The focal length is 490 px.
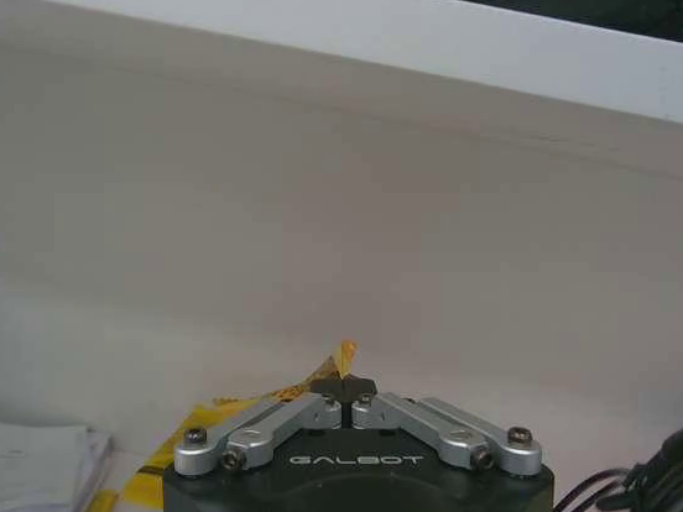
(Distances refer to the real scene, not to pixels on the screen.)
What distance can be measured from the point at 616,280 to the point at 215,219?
1.145 feet

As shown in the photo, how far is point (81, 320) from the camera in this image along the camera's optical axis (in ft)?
1.396

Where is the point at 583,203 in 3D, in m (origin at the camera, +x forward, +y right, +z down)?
(0.410, 0.199, -0.043)

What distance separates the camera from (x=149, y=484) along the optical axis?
322 mm

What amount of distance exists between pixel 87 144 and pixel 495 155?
33.2 centimetres

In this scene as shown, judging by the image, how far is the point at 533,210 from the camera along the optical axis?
41.1 centimetres

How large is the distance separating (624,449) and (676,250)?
190 mm

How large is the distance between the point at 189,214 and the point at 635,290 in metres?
0.390

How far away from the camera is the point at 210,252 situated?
414mm

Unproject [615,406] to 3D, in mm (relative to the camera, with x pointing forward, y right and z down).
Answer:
(448, 250, 138)

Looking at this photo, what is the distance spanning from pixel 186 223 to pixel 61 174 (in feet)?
0.366

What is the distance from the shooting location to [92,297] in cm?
42.1

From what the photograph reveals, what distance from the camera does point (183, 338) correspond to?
1.415ft

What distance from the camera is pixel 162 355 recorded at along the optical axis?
0.435 m

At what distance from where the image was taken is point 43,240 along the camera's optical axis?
1.340 ft

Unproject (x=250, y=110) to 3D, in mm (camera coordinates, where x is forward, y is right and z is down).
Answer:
(385, -72, -115)

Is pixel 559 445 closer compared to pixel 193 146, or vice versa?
pixel 193 146

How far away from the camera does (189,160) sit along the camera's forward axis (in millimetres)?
394

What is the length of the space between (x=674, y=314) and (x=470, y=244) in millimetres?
194
